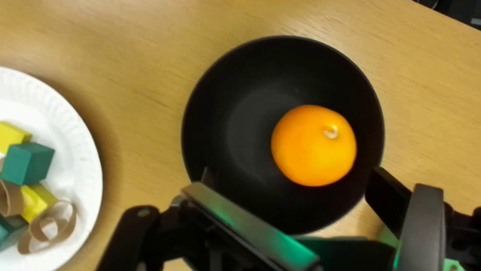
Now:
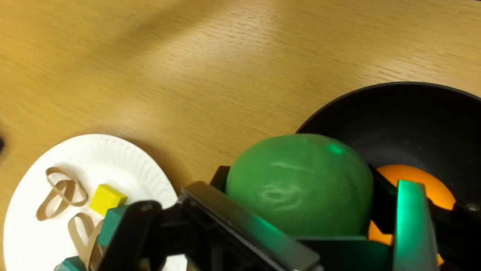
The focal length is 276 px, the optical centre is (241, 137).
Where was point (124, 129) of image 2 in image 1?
[24, 63]
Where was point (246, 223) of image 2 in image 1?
on the gripper
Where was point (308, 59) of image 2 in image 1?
[221, 9]
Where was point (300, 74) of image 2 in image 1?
[214, 22]
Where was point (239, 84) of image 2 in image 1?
[155, 26]
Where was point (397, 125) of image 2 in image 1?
[290, 76]
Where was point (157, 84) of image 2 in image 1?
[63, 16]
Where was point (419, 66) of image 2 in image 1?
[311, 27]
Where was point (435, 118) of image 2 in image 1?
[316, 70]
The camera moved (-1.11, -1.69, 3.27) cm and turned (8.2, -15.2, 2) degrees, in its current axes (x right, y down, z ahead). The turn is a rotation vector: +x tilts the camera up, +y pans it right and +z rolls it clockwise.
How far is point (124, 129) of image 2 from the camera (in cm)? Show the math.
Same point in image 1: (24, 63)
Lens distortion: small
With the camera's turn undone = (24, 63) rotated by (-8.2, 15.2, -2) degrees = (126, 117)
Disparity in y = 117 - 129 = -12 px
Pixels from centre = 117 - 137 = -20 px
Depth = (focal length * move down - pixels from centre * move ahead) / disparity = (276 * (-1.69) - (-20) * 3.27) / (-12) = (-466.44 - (-65.4)) / (-12) = -401.04 / (-12) = 33.4 cm
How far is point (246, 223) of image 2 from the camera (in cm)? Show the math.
Same point in image 1: it moves with the camera, so can't triangulate
Depth ≈ 8.9 cm
